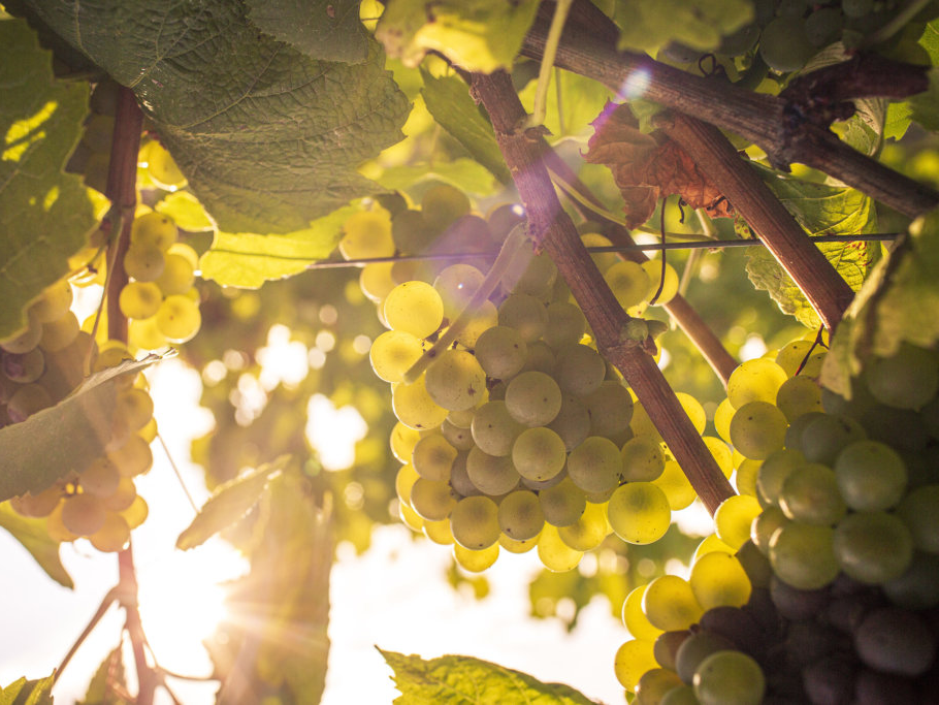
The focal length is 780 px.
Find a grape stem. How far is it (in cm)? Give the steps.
Position in the image: (591, 283)
Edges: (474, 74), (715, 509)
Apparent span = √((715 − 474)² + (509 − 74)²) = 497 px
Real span ≈ 14.9 cm
Depth = focal length × real span / apparent span = 780 × 14.9 / 497 = 23.4 cm
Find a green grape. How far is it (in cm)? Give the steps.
Position in the image: (873, 546)
Edges: (833, 536), (912, 556)
Apparent span = √((912 − 833)² + (556 − 536)²) = 81 px
Real span ≈ 1.8 cm
Depth = focal length × real span / apparent span = 780 × 1.8 / 81 = 17.3 cm
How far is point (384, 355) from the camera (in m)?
0.271
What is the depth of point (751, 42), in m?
0.236
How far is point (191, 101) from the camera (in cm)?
27.5
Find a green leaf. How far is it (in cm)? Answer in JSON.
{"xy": [52, 438], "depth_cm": 27.0}
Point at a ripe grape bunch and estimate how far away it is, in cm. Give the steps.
Position in the image: (512, 396)
Edges: (408, 210), (594, 545)
Apparent span = √((594 − 408)² + (545 − 210)²) = 383 px
Real span ≈ 12.8 cm
Depth = focal length × real span / apparent span = 780 × 12.8 / 383 = 26.1 cm
